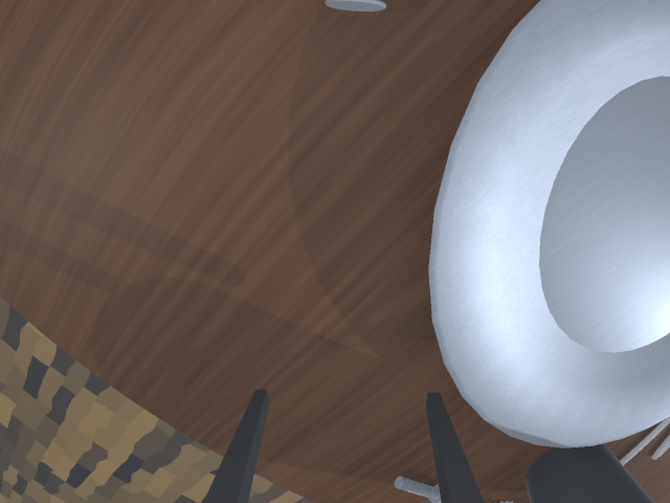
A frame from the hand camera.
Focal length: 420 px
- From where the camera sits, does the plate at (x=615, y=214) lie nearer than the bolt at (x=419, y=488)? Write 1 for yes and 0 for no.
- 1
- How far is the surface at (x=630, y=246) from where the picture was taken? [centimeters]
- 16.8 cm
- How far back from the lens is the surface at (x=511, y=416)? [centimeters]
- 18.4 cm
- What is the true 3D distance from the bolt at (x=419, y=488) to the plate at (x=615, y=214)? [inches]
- 7.4 in
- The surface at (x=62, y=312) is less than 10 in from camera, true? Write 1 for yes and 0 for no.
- 1
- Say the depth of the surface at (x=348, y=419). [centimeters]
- 20.8 cm
